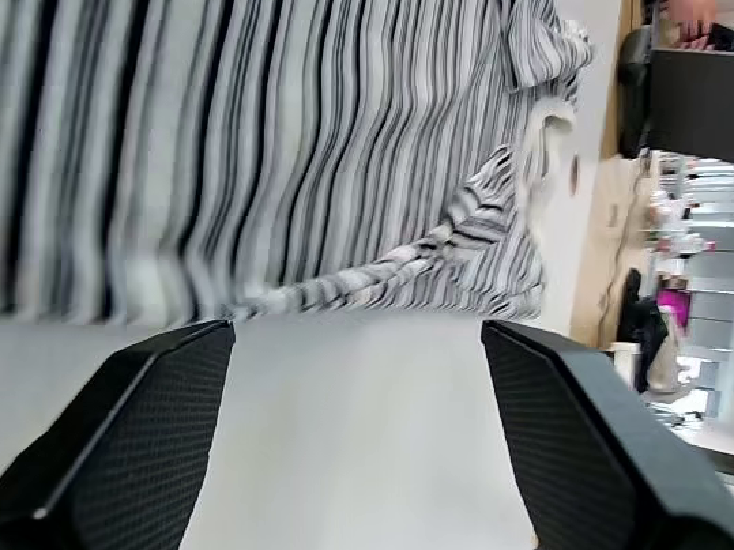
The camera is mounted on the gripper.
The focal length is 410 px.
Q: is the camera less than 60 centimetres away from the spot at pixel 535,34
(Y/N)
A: Y.
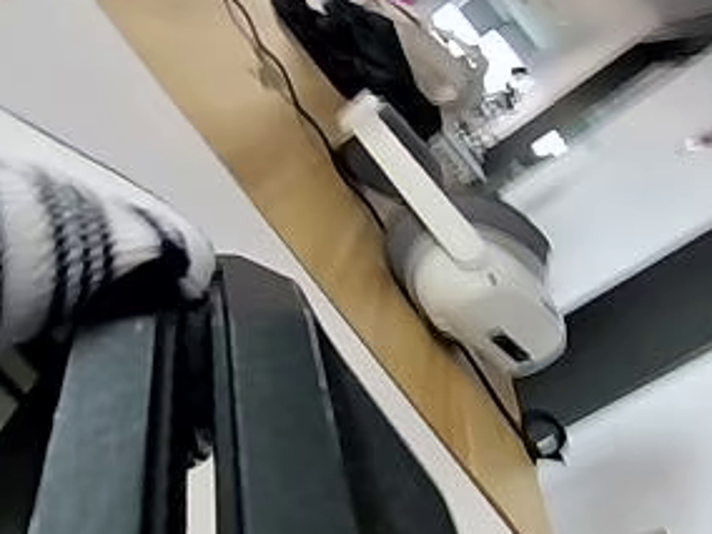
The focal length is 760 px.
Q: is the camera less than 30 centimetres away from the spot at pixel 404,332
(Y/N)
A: N.
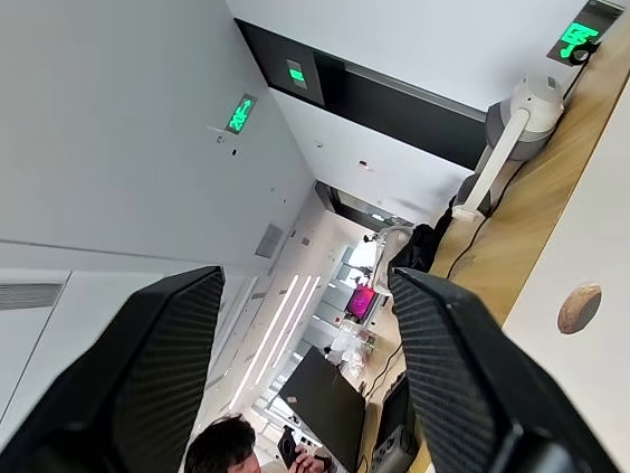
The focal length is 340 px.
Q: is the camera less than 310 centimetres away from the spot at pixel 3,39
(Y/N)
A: Y.
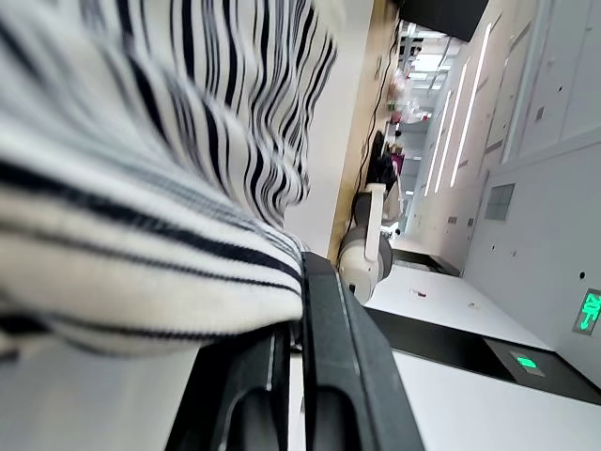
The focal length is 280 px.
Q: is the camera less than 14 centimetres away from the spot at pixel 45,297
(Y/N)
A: Y.
